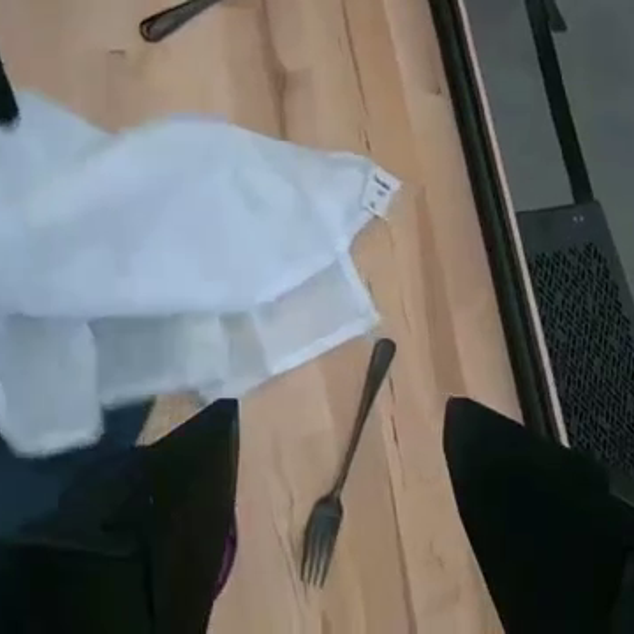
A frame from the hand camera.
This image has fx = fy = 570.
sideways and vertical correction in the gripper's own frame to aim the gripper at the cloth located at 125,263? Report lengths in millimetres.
You'd move 127 millimetres left and 53 millimetres down.
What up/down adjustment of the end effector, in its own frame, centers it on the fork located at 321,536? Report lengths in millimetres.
Shift 260 millimetres down.
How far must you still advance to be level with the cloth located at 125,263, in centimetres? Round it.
I'd say 31 centimetres.
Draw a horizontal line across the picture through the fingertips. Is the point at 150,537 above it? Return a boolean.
False.
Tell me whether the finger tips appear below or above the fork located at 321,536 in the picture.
In the picture, the finger tips are above the fork located at 321,536.
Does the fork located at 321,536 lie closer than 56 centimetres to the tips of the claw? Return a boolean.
true
